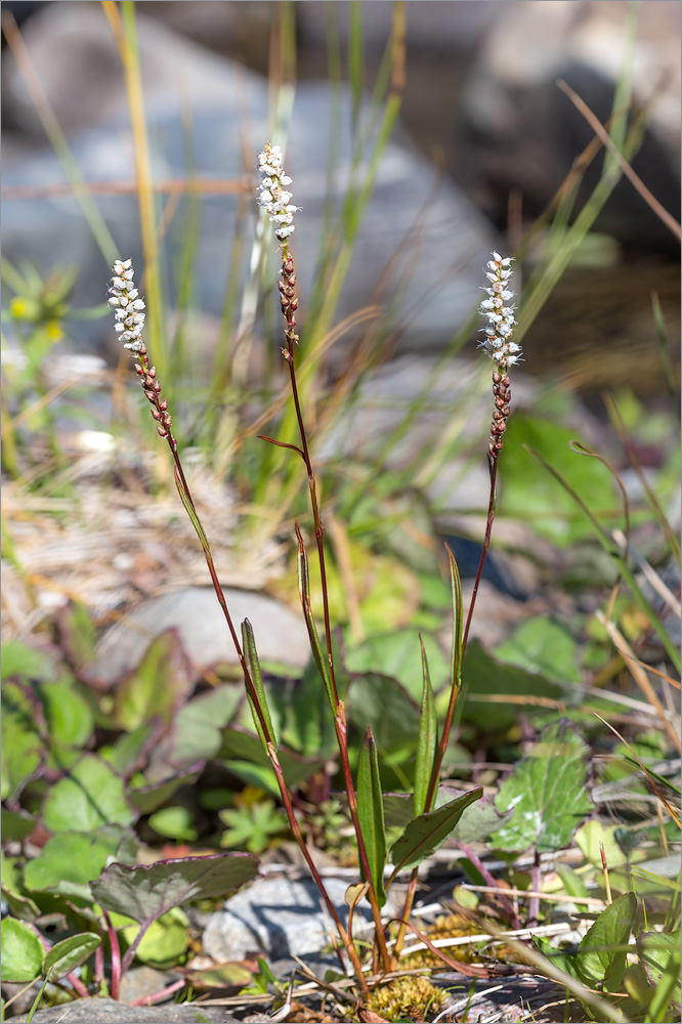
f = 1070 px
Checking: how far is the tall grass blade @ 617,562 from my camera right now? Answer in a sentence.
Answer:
The tall grass blade @ 617,562 sits about 302 mm away.
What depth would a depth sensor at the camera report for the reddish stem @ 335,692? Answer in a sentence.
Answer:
The camera is 233 mm from the reddish stem @ 335,692.
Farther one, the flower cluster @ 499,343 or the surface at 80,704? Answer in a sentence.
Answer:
The farther one is the surface at 80,704.
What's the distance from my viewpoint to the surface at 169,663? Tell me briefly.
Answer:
Around 364 mm.
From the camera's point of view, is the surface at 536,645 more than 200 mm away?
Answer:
yes
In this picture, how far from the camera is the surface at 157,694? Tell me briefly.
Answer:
365 mm or so.
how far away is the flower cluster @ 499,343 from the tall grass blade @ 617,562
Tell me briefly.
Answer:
Roughly 114 mm.
